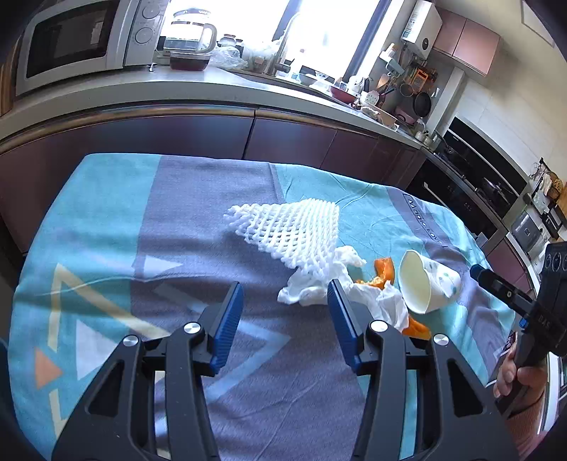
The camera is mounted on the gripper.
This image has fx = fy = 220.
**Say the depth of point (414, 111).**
about 150.0 centimetres

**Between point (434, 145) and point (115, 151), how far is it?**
about 211.7 centimetres

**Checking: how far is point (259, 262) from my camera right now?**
about 19.9 centimetres

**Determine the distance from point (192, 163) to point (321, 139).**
about 53.0 centimetres

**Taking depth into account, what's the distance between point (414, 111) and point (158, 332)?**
about 218.9 centimetres

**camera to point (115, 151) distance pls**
about 32.4 centimetres

